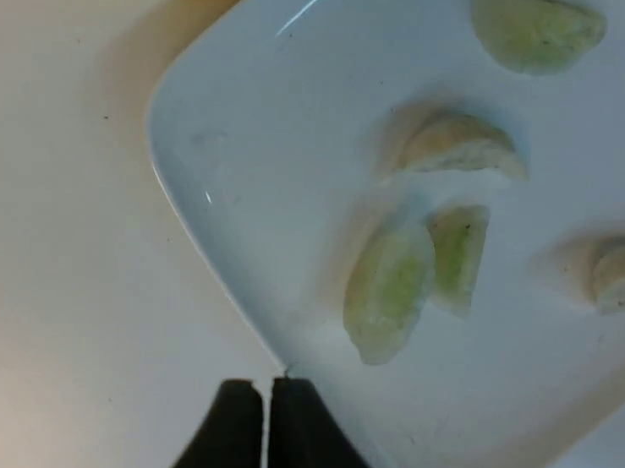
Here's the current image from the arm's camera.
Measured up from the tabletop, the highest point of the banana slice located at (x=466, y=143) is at 3 centimetres.
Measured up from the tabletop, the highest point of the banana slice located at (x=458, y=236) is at 2 centimetres.
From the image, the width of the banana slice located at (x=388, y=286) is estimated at 3 centimetres.
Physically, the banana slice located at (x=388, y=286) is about 6 centimetres in length.
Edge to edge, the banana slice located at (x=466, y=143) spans 2 centimetres.
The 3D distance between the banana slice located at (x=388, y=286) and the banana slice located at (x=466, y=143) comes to 7 centimetres.
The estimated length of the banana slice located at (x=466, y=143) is 4 centimetres.
